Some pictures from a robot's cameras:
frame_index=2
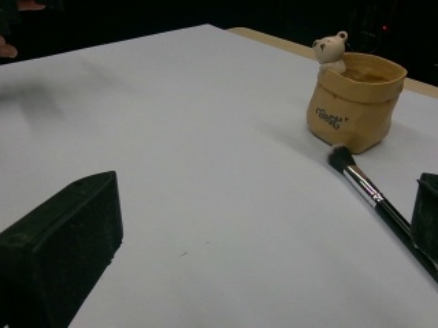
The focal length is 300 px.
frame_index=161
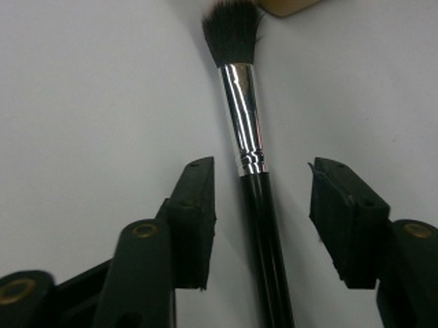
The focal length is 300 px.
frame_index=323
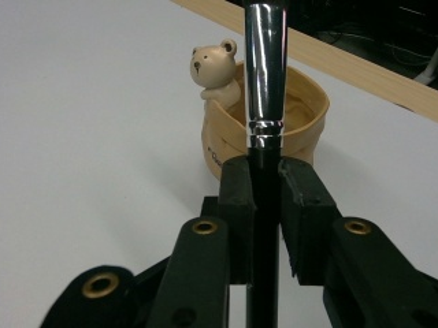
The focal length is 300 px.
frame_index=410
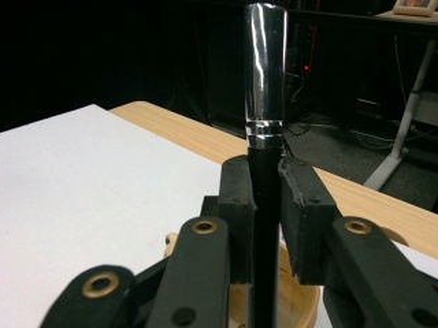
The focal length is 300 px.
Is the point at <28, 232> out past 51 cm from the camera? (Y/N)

N

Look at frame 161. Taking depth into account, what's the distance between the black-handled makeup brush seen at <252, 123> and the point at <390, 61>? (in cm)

Roughly 7.4 cm

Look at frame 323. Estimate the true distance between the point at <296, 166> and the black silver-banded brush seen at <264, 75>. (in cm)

Roughly 2.7 cm

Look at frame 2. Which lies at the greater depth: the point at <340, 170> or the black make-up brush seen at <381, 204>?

The point at <340, 170>

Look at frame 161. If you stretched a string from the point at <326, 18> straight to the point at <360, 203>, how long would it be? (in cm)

Roughly 10.1 cm

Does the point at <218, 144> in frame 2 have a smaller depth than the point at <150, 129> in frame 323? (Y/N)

N

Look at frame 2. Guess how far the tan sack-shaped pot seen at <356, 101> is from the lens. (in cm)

Roughly 25.7 cm

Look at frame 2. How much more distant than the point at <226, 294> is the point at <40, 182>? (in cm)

Roughly 9.8 cm

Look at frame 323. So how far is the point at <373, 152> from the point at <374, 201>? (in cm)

Roughly 5.2 cm

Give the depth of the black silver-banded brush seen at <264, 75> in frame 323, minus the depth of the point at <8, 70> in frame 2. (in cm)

-43.9 cm

